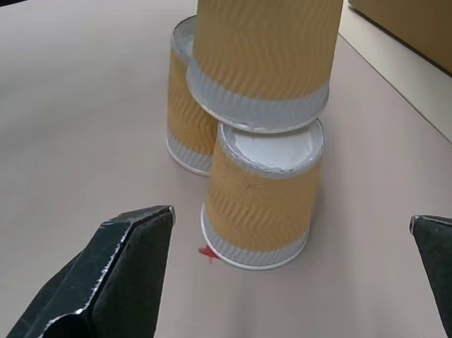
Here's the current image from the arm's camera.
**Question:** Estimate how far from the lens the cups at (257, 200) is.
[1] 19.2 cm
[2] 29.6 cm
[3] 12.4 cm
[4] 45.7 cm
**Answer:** 1

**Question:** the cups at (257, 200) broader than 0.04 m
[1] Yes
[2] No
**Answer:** 1

